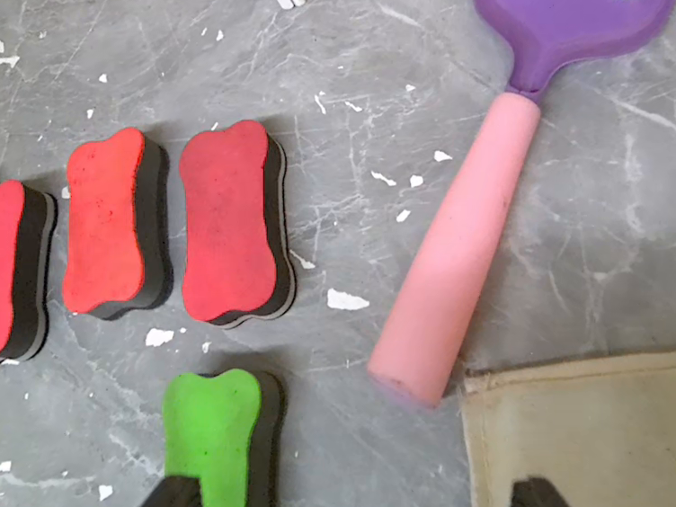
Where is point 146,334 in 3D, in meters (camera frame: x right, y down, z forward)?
(-0.076, 0.029, 0.249)

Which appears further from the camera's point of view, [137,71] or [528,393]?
[137,71]

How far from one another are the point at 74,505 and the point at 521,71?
0.23 meters

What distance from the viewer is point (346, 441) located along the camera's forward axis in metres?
0.22

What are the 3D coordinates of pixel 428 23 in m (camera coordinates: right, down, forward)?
(0.038, -0.089, 0.241)

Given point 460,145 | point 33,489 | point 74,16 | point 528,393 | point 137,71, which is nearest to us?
point 528,393

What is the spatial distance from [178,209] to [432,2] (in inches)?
5.31

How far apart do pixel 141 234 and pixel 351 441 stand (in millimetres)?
108

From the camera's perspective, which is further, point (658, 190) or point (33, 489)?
point (33, 489)

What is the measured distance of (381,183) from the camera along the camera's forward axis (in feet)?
0.76

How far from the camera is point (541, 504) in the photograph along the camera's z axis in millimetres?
91

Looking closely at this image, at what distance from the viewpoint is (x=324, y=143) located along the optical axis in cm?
24.4

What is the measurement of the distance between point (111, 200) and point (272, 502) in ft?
0.40

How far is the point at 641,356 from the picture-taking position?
190mm

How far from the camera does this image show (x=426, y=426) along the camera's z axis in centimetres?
20.9

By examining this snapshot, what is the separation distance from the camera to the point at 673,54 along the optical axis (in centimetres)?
20.8

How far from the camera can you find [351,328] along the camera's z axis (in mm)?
224
